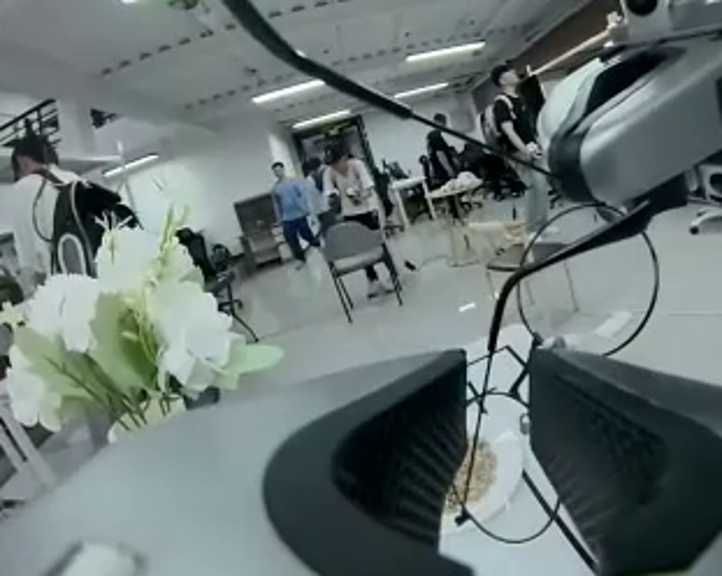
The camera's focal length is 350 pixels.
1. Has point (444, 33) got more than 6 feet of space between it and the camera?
yes
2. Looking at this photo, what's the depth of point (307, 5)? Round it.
approximately 10 feet
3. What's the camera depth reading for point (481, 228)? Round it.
approximately 6 feet
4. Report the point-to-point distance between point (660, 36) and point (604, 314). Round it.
approximately 7 feet
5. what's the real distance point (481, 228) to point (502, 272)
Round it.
approximately 1 foot
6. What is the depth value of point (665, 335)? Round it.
approximately 4 feet
